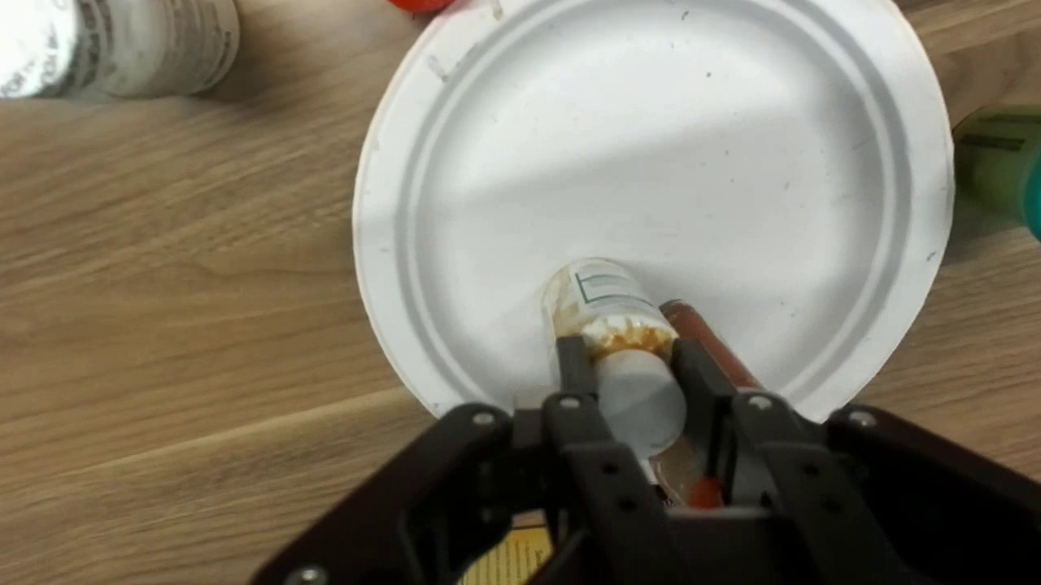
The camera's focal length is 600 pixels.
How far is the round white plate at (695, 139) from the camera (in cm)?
21.6
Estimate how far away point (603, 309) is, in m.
0.179
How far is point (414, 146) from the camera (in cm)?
20.5
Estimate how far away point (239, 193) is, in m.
0.226
